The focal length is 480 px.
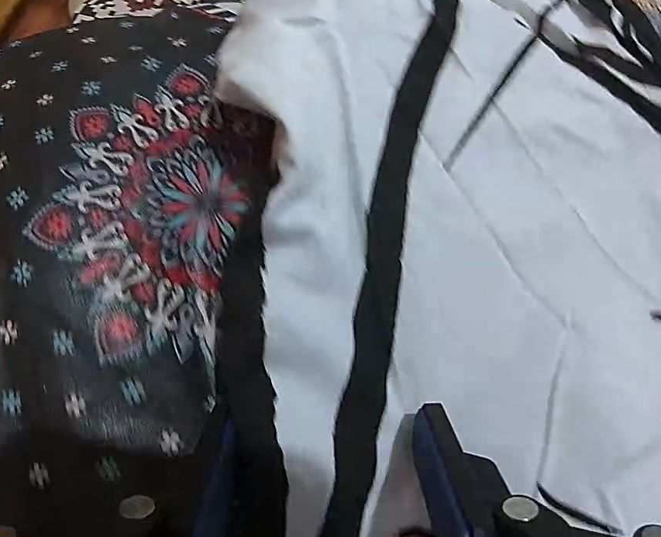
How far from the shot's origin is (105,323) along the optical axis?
0.377 ft

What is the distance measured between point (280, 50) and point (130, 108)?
0.053m

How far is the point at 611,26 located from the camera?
0.157 metres

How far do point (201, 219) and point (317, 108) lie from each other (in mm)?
45

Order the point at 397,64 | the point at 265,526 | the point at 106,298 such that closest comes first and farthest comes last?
the point at 265,526 < the point at 106,298 < the point at 397,64

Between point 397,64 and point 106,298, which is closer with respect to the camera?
point 106,298

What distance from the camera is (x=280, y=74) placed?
126 mm

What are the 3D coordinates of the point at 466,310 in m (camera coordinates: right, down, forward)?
(0.035, 0.010, 0.118)

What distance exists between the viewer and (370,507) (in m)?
0.095

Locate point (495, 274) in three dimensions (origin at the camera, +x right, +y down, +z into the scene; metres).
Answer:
(0.044, 0.001, 0.122)

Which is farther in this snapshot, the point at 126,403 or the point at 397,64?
the point at 397,64

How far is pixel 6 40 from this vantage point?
0.269 m

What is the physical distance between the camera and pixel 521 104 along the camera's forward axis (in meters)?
0.144

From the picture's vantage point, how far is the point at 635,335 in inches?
4.33

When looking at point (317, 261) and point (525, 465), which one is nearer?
point (525, 465)

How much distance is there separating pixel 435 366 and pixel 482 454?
0.025 metres

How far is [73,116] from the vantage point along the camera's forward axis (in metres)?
0.133

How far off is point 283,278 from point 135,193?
0.054 meters

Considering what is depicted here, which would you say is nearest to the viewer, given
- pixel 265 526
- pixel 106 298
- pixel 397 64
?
pixel 265 526

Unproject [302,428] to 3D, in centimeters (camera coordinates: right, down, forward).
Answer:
(-0.6, 3.5, 9.9)

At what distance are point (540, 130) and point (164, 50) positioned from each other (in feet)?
0.444

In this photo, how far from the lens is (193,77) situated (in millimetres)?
152

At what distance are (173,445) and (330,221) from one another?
0.230 feet
